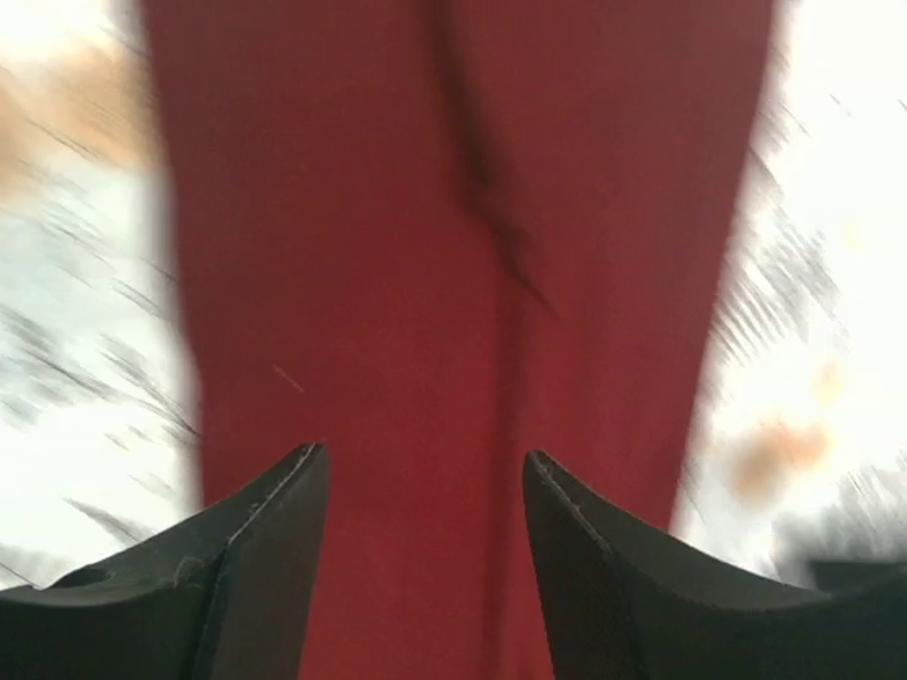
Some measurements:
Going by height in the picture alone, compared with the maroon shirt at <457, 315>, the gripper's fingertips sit lower.
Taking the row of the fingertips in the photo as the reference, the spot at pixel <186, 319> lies above it.
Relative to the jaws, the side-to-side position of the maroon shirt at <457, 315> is 0.011 m to the right.
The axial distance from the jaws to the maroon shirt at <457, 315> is 0.069 m.
